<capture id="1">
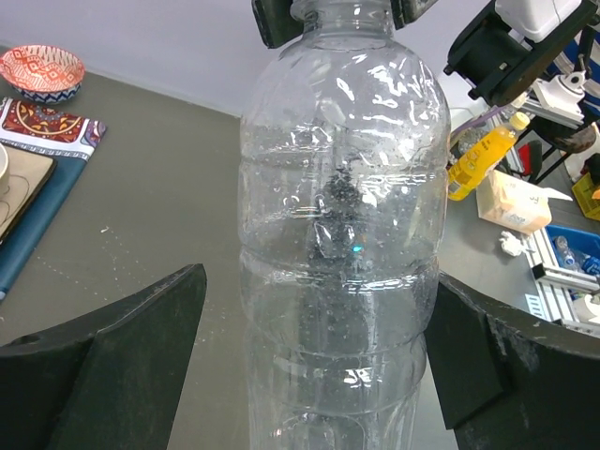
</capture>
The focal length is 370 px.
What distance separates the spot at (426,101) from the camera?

8.6cm

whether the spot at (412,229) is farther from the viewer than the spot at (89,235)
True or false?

false

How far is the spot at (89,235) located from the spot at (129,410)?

51.3cm

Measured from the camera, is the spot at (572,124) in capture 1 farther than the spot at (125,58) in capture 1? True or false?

true

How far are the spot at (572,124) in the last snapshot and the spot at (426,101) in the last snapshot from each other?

150.6cm

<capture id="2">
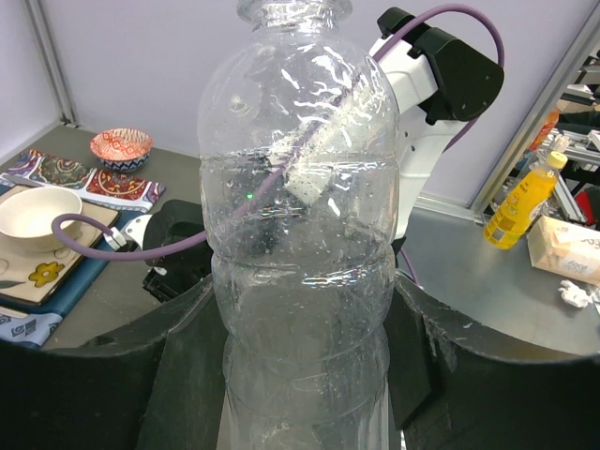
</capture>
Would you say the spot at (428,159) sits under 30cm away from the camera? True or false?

false

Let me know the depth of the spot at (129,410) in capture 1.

9.0cm

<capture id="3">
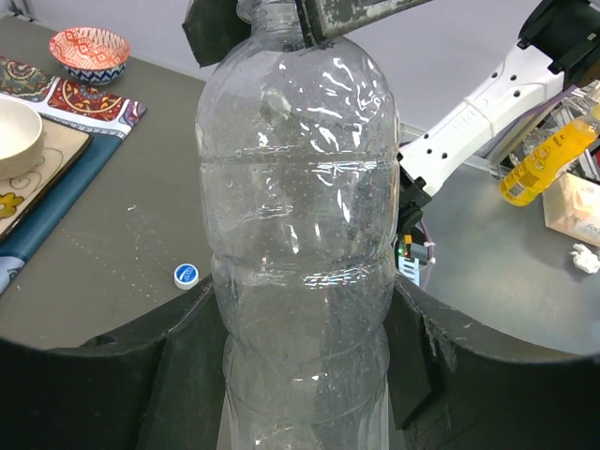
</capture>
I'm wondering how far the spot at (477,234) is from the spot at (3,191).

72.7cm

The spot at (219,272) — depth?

10.0cm

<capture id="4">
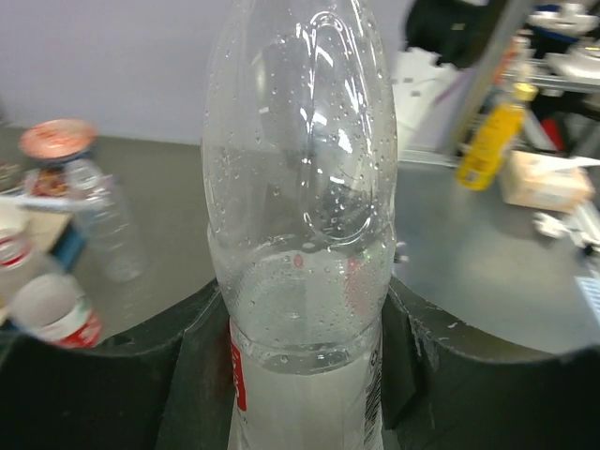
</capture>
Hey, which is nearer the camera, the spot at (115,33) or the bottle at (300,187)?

the bottle at (300,187)

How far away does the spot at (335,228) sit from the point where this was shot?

9.0cm

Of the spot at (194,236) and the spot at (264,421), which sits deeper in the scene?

the spot at (194,236)

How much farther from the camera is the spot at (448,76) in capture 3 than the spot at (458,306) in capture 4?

10.2cm

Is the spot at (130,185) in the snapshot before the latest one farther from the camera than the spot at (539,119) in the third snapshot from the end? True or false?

false

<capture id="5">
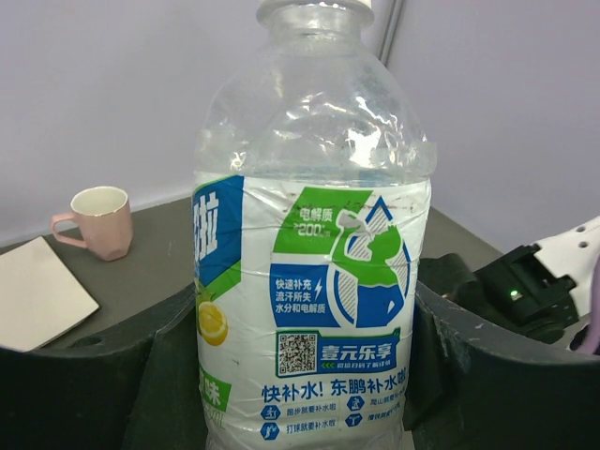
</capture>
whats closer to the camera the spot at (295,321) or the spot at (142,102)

the spot at (295,321)

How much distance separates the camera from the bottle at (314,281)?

8.1cm

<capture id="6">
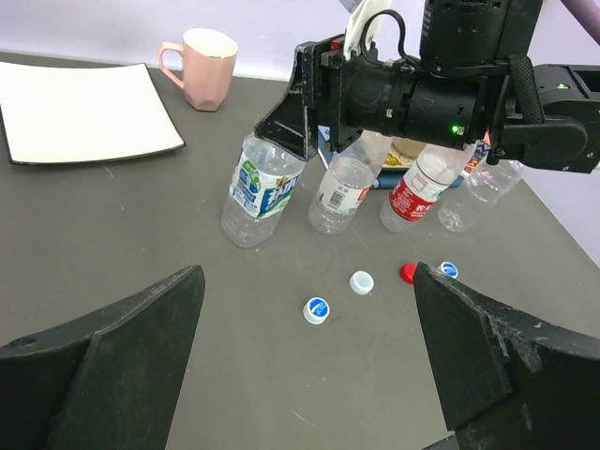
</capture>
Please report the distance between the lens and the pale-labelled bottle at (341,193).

48.7cm

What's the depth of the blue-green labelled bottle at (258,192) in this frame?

40.4cm

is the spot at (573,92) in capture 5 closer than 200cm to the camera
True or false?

true

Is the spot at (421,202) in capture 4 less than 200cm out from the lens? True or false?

true

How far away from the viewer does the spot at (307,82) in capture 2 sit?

8.5cm

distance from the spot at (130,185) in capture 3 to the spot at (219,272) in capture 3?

50.2cm

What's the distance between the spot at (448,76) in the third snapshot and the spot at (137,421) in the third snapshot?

76.2cm

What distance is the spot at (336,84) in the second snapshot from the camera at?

8.7cm

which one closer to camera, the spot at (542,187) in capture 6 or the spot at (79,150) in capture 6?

the spot at (79,150) in capture 6

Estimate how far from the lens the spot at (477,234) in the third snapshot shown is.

65.4cm

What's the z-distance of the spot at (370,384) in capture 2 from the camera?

10.3cm

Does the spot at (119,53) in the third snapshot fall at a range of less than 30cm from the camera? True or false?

false

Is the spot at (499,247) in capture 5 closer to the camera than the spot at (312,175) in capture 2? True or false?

false

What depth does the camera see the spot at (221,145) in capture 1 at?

70.4cm

